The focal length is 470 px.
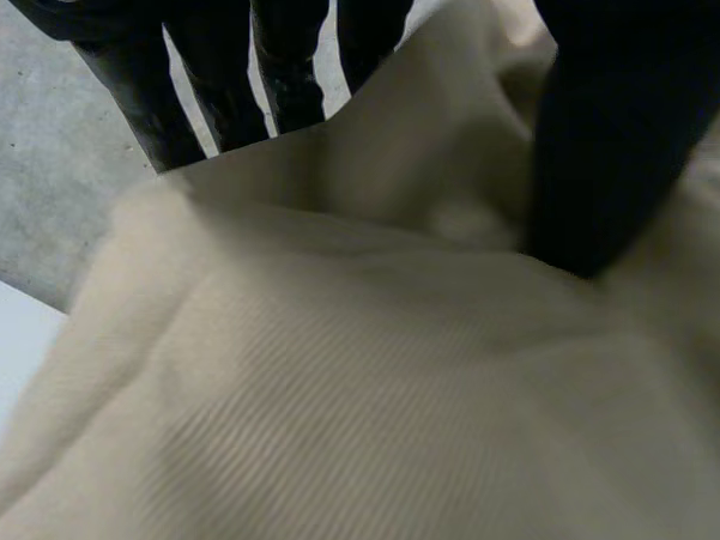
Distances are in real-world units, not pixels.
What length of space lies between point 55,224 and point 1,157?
74 mm

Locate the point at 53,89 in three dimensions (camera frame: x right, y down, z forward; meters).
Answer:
(-0.291, -0.172, 0.449)

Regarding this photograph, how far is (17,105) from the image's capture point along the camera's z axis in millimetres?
443

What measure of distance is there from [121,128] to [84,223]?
0.335 ft

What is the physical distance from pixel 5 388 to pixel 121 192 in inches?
8.12

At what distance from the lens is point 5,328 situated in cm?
40.9

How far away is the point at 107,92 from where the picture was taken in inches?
18.15

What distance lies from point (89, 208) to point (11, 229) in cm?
7.2

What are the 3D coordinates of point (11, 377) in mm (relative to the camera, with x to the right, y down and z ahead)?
(-296, 92, 396)

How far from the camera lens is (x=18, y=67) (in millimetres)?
439

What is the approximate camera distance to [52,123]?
453mm

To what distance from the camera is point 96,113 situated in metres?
0.46

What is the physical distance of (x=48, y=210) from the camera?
1.521ft

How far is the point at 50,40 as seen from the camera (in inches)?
17.44

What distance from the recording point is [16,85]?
44.1 centimetres

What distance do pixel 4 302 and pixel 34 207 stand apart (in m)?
0.10

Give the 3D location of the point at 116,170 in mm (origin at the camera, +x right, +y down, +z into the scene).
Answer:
(-245, -100, 475)
